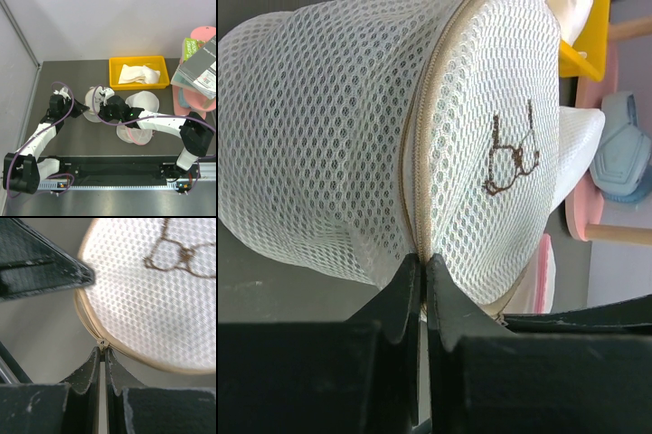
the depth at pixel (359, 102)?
around 14.1 cm
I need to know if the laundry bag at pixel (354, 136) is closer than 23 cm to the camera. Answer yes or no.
yes
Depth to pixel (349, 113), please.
around 14.2 cm
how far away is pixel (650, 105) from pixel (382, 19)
around 77.2 cm
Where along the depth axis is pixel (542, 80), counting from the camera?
around 18.4 cm
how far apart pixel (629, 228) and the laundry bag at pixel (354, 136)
around 59.4 cm
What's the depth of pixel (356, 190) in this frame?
around 14.5 cm
